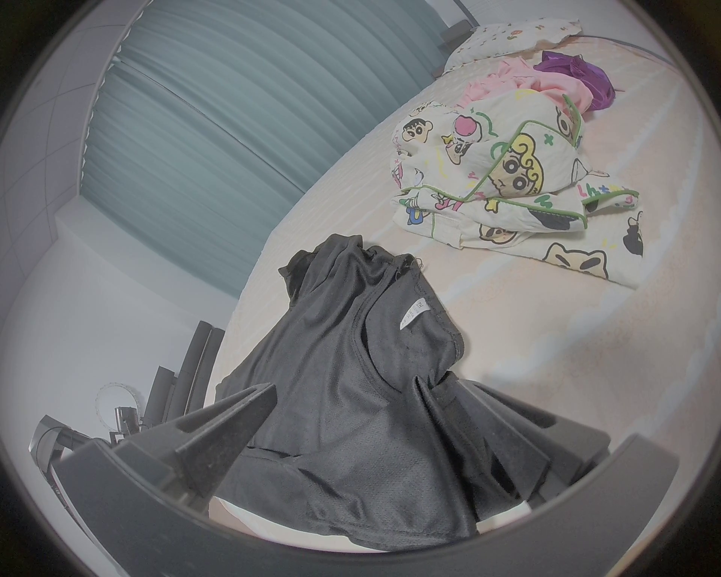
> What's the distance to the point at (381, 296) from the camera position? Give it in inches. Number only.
8
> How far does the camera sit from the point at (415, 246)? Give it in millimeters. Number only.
217
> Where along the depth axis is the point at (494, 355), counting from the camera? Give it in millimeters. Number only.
110
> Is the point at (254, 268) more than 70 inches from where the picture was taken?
no
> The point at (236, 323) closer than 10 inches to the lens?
no
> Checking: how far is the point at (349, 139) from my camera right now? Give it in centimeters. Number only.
119
